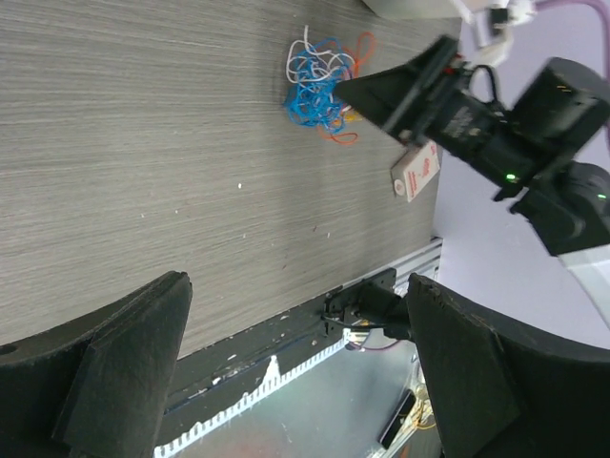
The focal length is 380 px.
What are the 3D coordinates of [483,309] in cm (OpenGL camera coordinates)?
(4.7, -2.1, -9.8)

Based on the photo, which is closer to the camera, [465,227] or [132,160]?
[132,160]

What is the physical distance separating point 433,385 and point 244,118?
356mm

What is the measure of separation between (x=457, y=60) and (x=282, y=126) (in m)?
0.203

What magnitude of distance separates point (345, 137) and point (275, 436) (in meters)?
0.475

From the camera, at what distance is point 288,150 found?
46.7 cm

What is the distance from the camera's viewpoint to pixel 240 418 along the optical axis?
52.0 cm

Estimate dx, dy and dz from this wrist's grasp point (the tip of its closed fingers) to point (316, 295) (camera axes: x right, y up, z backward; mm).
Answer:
(20, -81, -432)

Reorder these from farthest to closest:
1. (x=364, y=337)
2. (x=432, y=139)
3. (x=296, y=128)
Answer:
(x=364, y=337), (x=296, y=128), (x=432, y=139)

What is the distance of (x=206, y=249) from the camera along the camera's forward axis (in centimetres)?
41.5

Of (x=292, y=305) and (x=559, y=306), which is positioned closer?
(x=292, y=305)

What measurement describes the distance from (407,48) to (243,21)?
1.060ft

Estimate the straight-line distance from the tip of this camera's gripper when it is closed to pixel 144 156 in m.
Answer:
0.256

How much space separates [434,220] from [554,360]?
33.89 inches

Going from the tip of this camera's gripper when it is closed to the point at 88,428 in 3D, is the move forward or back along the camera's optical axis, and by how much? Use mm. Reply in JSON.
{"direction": "back", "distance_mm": 72}

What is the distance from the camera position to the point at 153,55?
1.071 ft

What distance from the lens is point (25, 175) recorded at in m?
0.281

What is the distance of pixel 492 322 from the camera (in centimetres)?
9.0

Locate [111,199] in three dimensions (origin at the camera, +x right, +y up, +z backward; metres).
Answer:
(-0.173, 0.028, -0.331)

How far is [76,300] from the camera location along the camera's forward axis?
12.99 inches

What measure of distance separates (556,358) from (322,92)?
16.29 inches

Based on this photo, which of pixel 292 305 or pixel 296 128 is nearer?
pixel 296 128

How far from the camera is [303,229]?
0.523 metres

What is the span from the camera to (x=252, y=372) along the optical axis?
512 millimetres

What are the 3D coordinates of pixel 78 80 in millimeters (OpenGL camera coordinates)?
(-179, 118, -291)

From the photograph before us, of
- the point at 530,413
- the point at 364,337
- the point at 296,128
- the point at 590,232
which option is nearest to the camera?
the point at 530,413

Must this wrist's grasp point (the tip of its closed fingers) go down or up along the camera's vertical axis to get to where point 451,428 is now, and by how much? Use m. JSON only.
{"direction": "down", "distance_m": 0.037}
